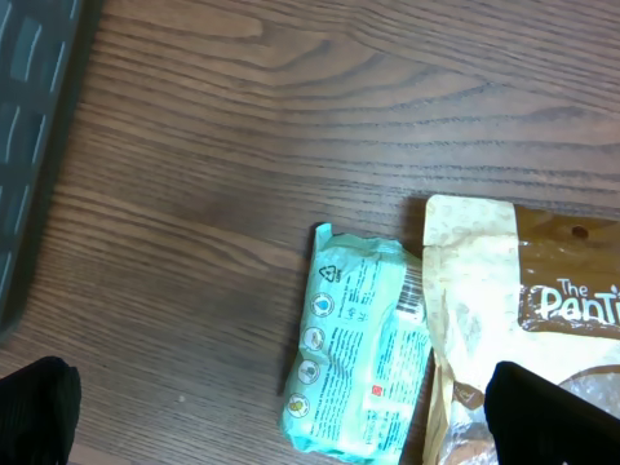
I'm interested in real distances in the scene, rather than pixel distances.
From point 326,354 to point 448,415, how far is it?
0.250ft

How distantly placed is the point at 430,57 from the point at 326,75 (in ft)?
0.195

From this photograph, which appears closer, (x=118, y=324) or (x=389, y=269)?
(x=389, y=269)

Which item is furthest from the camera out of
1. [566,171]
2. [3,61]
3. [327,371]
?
[566,171]

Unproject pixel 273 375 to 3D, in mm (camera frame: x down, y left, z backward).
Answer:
(88, 23, -257)

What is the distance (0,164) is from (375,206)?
0.623 feet

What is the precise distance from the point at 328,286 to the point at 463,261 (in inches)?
2.69

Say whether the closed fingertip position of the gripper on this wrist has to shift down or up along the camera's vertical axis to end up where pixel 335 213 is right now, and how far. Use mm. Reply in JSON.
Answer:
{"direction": "up", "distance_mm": 45}

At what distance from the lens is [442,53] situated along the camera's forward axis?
24.2 cm

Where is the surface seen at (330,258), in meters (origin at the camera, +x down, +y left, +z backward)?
(0.014, -0.010, -0.230)

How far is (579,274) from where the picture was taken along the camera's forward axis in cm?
20.5

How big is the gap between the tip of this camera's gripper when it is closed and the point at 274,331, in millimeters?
162

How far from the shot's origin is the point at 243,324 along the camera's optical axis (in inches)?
9.99

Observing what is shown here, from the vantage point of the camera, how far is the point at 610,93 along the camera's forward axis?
0.245m

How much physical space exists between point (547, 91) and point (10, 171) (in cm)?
28.3

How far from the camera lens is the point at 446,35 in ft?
0.790

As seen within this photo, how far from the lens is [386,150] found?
246 mm

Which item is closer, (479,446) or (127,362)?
(479,446)

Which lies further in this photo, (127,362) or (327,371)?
(127,362)

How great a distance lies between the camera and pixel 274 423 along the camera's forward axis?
25.9cm

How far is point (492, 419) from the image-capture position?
0.314ft

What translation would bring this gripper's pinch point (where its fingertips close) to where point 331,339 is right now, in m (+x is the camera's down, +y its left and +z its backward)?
(0.023, -0.020, -0.133)

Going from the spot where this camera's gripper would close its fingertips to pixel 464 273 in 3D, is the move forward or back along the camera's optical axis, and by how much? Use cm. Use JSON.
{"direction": "forward", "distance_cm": 11.4}

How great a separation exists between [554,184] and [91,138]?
10.72 inches

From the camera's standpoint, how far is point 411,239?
0.250 metres

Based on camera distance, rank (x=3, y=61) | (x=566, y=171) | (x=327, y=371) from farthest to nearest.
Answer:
(x=566, y=171)
(x=327, y=371)
(x=3, y=61)

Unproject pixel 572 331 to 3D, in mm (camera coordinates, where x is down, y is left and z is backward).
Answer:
(45, -119, -200)
